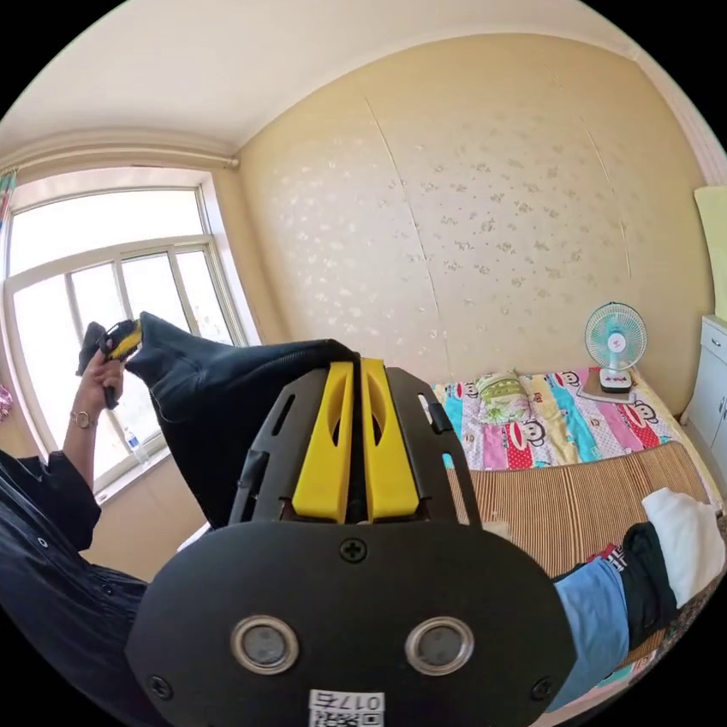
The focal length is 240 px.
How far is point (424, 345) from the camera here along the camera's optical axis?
62.77 inches

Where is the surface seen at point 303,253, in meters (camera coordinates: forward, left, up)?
(1.666, 0.447, 0.829)

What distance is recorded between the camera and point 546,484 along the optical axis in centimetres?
69.1

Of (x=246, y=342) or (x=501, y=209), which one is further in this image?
(x=246, y=342)

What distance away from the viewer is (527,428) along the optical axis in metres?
0.99

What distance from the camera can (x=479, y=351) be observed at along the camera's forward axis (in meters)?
1.45

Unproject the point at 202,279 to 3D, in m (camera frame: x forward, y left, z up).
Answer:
(1.706, 1.377, 0.731)

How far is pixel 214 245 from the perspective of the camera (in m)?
1.69

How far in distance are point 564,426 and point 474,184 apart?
4.510 feet

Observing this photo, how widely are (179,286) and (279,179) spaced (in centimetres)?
116.2

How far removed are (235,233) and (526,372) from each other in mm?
2445

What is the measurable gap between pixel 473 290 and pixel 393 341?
0.64 metres

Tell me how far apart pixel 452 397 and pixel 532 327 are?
67.3 centimetres

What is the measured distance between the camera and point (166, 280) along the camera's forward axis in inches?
56.10

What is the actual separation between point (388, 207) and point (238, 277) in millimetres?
1270

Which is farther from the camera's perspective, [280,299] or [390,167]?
[280,299]

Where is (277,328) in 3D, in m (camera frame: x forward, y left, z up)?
(2.006, 0.751, 0.311)

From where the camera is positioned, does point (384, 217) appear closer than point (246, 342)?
Yes

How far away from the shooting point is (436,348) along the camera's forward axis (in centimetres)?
156.5

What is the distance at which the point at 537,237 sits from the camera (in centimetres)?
106.3

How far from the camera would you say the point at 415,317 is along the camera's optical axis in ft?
5.05
